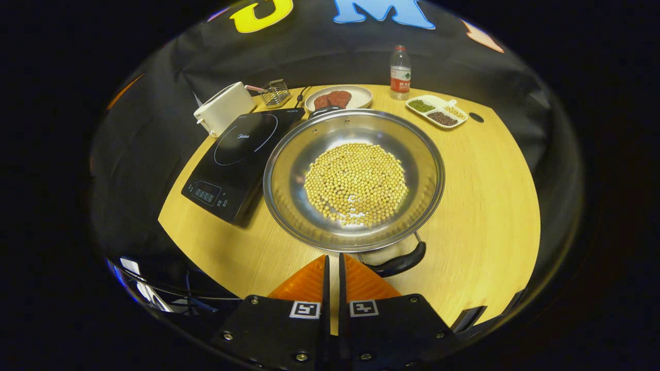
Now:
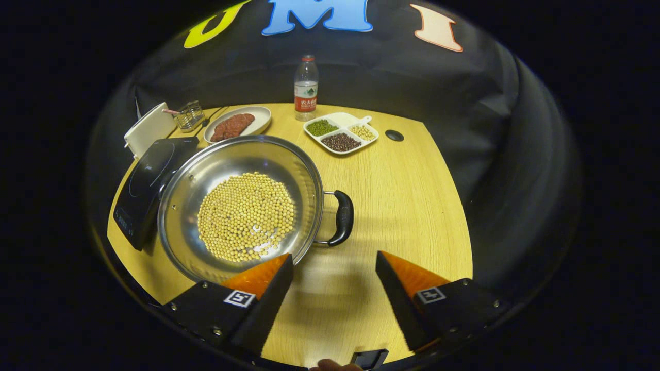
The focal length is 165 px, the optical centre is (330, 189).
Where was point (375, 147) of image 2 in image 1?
[466, 125]
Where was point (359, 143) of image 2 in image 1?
[455, 121]
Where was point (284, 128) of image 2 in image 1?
[386, 104]
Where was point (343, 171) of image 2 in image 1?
[451, 142]
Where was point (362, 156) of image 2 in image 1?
[461, 132]
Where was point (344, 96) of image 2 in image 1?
[427, 80]
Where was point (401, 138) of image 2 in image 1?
[482, 120]
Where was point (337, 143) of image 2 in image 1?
[440, 119]
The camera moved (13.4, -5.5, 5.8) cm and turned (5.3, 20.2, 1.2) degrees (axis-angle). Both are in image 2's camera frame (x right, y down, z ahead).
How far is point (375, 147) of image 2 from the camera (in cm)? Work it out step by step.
Match in image 1: (466, 125)
Lens distortion: too large to triangulate
Estimated depth ≈ 38.2 cm
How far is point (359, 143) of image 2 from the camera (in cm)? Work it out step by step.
Match in image 1: (455, 121)
Lens distortion: too large to triangulate
Estimated depth ≈ 36.3 cm
